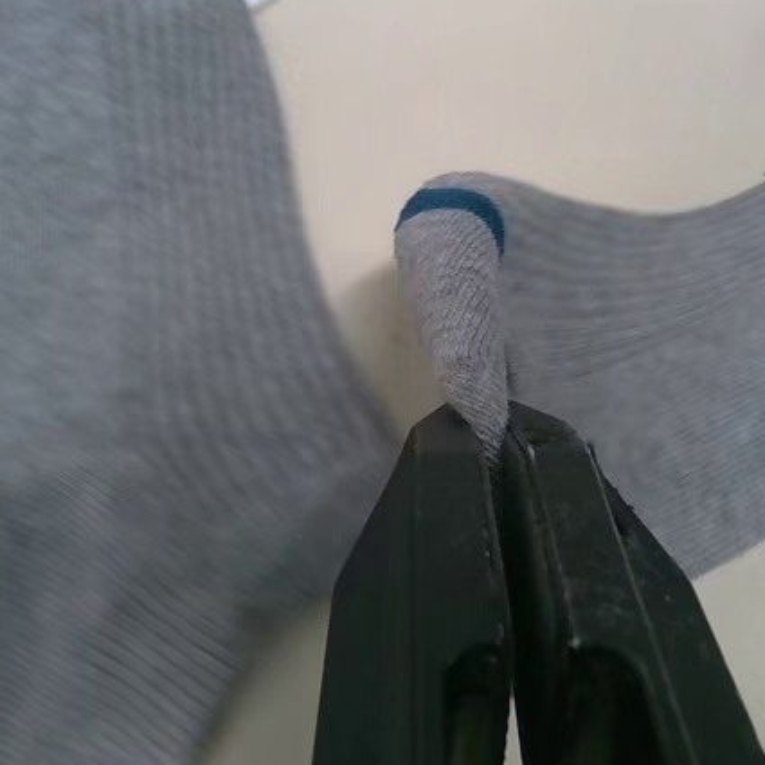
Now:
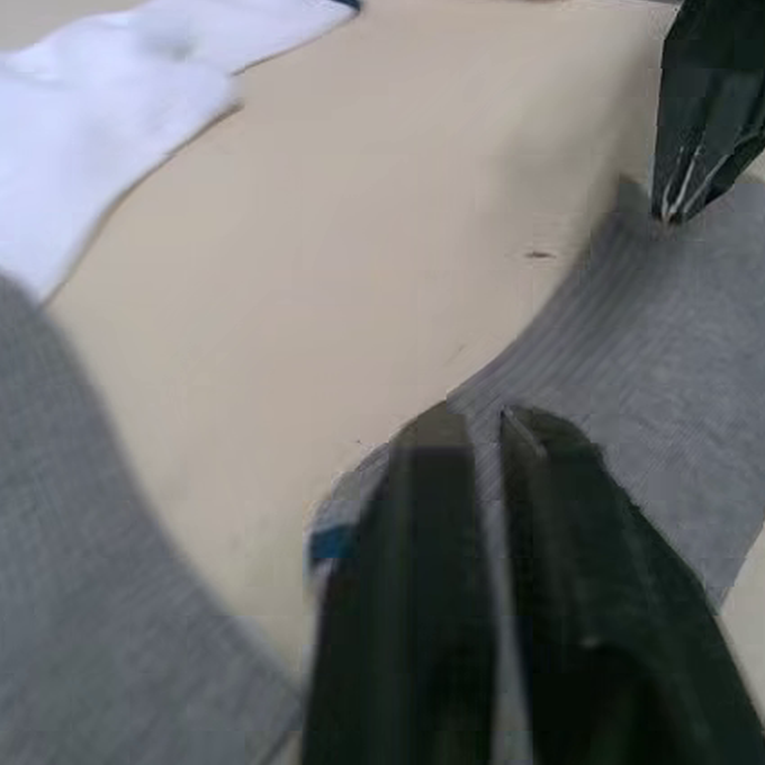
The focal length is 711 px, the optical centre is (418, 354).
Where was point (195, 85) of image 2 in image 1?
out of view
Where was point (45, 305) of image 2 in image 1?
[259, 9]
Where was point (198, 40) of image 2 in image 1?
out of view
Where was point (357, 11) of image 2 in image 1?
out of view
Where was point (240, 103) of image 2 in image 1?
out of view
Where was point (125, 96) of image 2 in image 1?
out of view
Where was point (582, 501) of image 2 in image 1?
on the gripper
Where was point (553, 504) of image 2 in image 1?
on the gripper
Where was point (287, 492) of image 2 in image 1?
hidden
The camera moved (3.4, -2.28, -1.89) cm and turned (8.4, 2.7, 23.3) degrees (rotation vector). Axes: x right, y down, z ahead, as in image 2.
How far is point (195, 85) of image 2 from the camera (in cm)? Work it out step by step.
Match in image 1: out of view, so can't triangulate
Depth ≈ 28.3 cm
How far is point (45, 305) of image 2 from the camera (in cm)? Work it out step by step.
Match in image 1: (259, 9)
Lens distortion: small
With the camera's turn undone = (259, 9) rotated by (-8.4, -2.7, -23.3) degrees = (134, 215)
Shift in y = 215 - 305 = -90 px
Pixels from centre = 215 - 354 = -139 px
Depth = (focal length * move down - pixels from centre * move ahead) / shift = (711 * (-2.28) - (-139) * (-1.89)) / (-90) = (-1621.08 - 262.71) / (-90) = -1883.79 / (-90) = 20.9 cm
